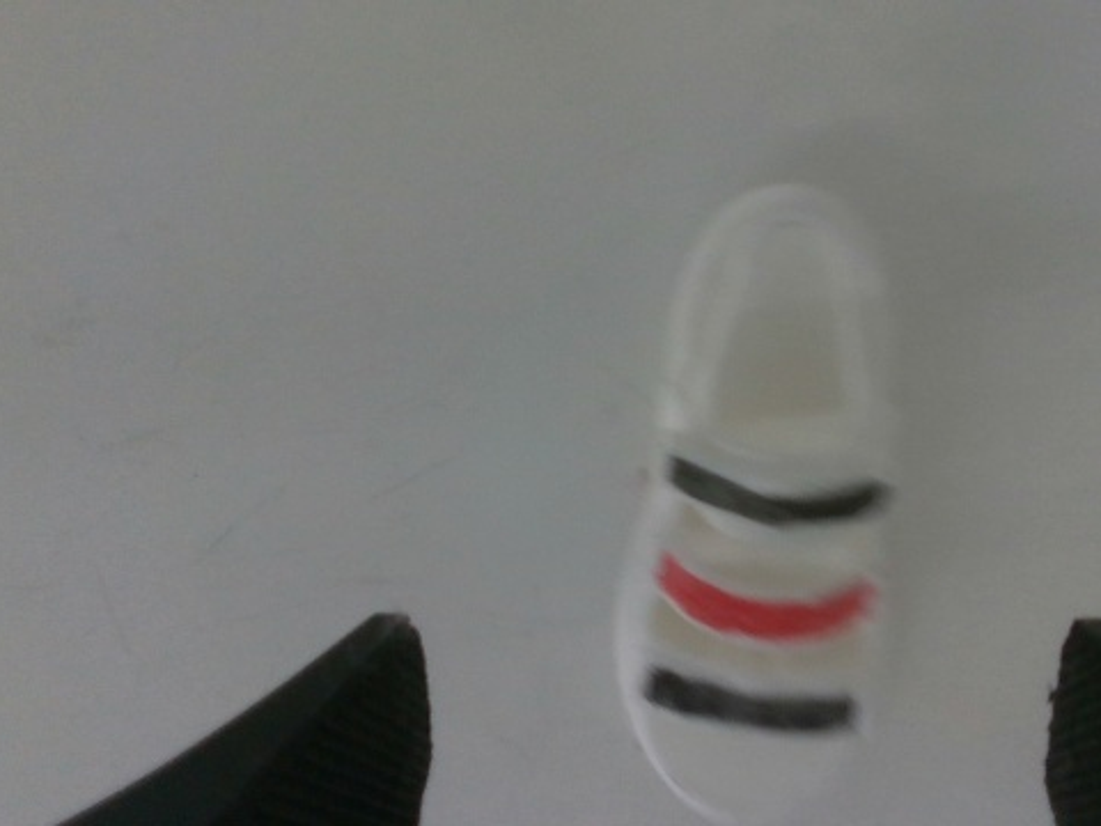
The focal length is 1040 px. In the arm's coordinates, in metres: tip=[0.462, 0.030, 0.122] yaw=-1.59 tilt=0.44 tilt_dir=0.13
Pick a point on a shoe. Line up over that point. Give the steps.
Shoe: at (758, 496)
Spot straight below the gripper: (748, 606)
Offset right in the picture ≈ 0.003 m
Offset up in the picture ≈ 0.021 m
Picture right, in the arm's axes = (cos(yaw), sin(yaw)) = (cos(-1.59), sin(-1.59)) = (-0.019, -1.000)
Picture up, in the arm's axes = (-sin(yaw), cos(yaw)) = (1.000, -0.019)
Move = offset right * picture right + offset up * picture up = 0.003 * (-0.019, -1.000) + 0.021 * (1.000, -0.019) = (0.021, -0.003) m
New position = tip + move = (0.462, 0.030) + (0.021, -0.003) = (0.483, 0.027) m
Length of the move = sqrt(0.021^2 + (-0.003)^2) = 0.021 m
Already lined up (within 0.02 m)? 0.021 >= 0.02, so no
